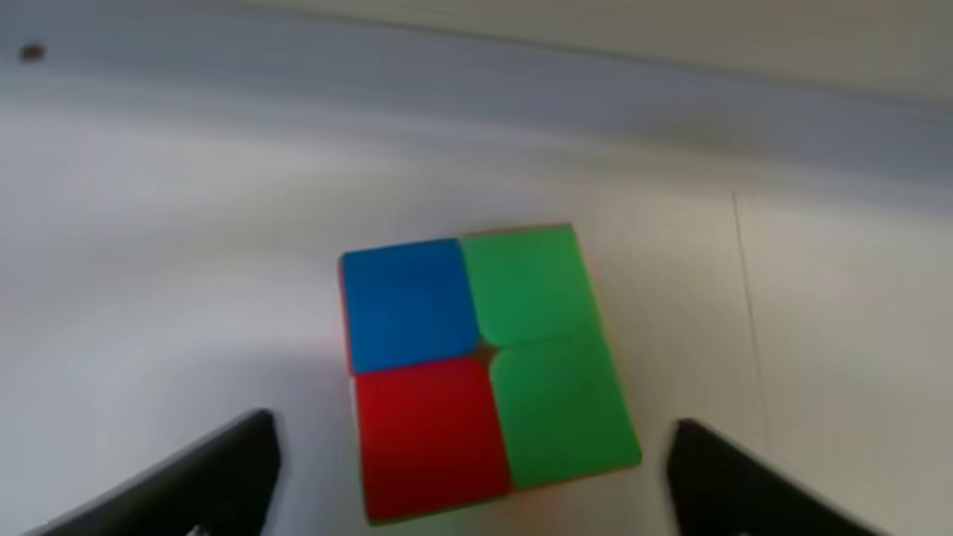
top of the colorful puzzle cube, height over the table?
5 centimeters

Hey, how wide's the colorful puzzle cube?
5 centimeters

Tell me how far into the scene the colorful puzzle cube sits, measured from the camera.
10 centimeters

